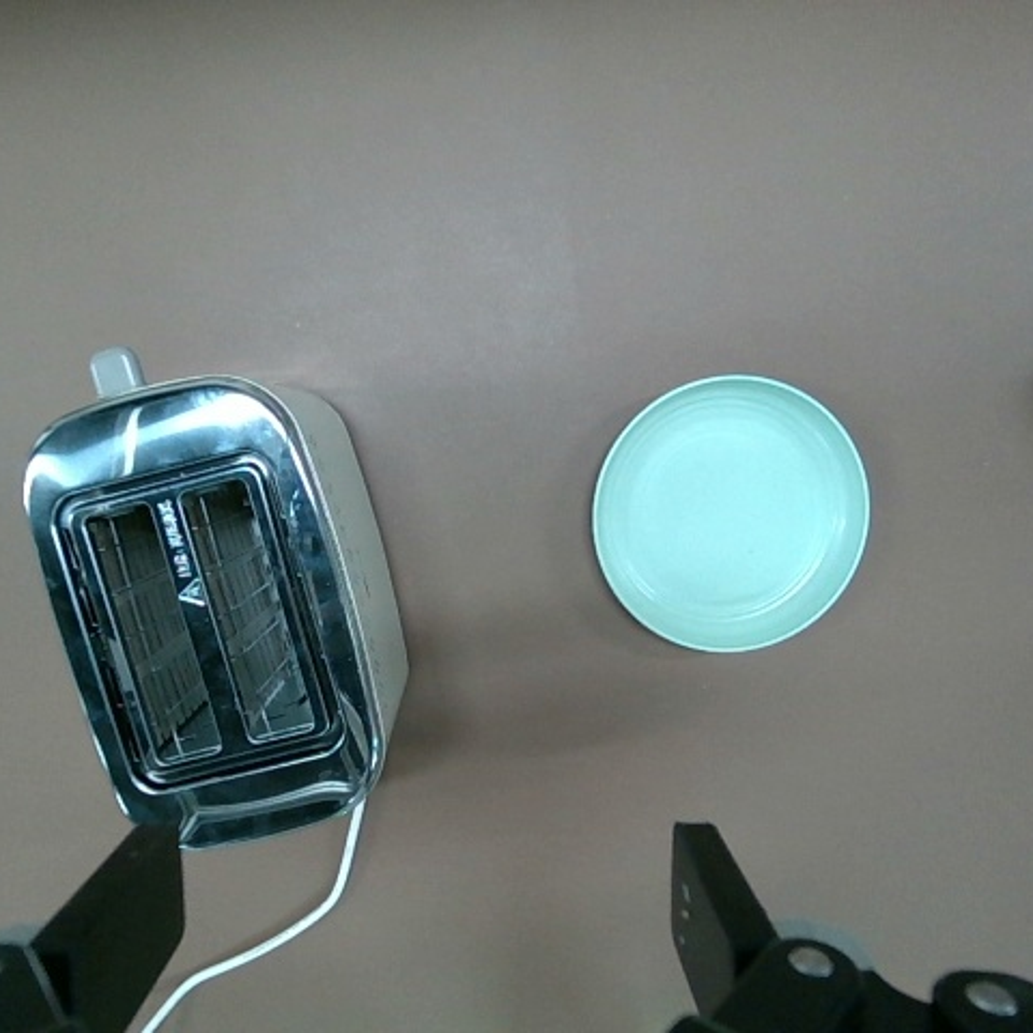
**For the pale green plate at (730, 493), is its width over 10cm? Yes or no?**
yes

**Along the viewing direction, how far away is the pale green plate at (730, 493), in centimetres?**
60.7cm

